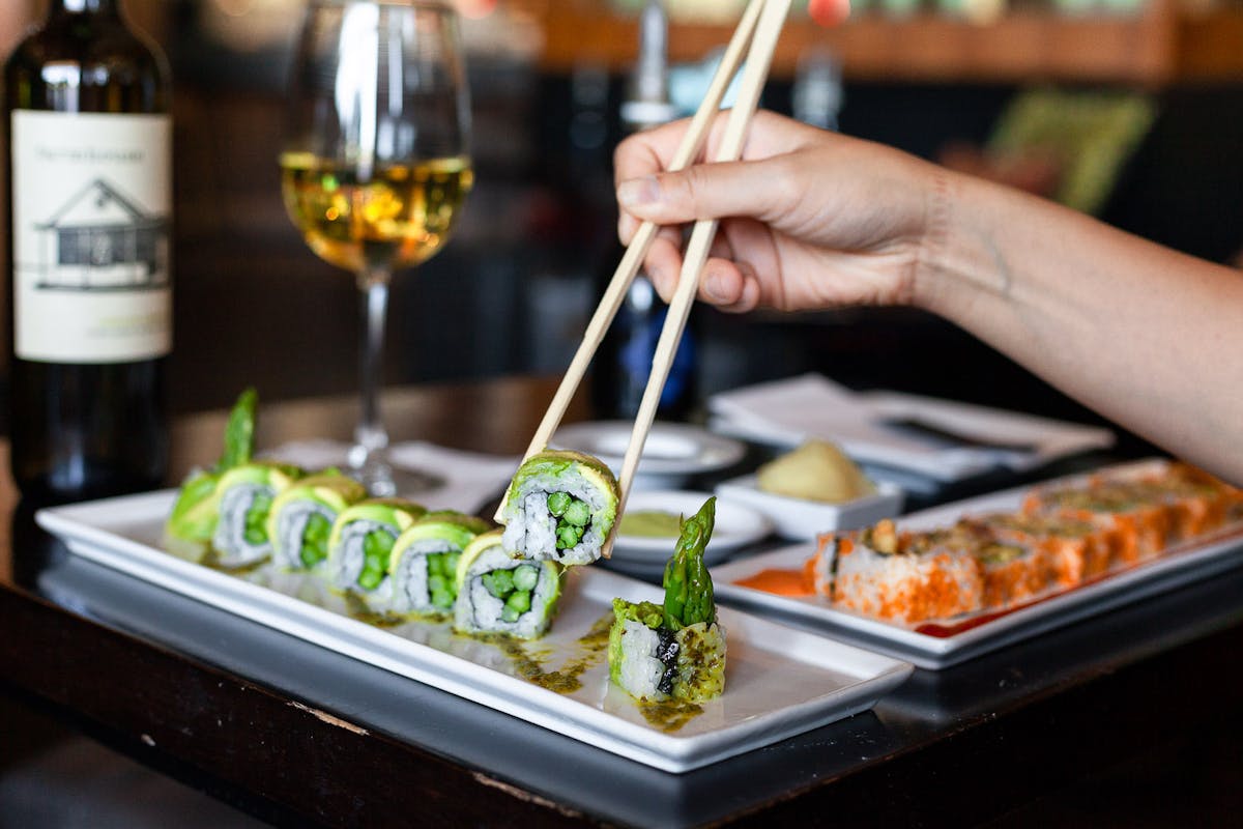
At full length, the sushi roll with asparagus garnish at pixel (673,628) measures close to 7.1 centimetres.
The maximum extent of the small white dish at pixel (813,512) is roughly 8.3 centimetres.
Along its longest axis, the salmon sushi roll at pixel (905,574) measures 6.1 centimetres.
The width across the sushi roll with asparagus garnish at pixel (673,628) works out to 3.9 centimetres.
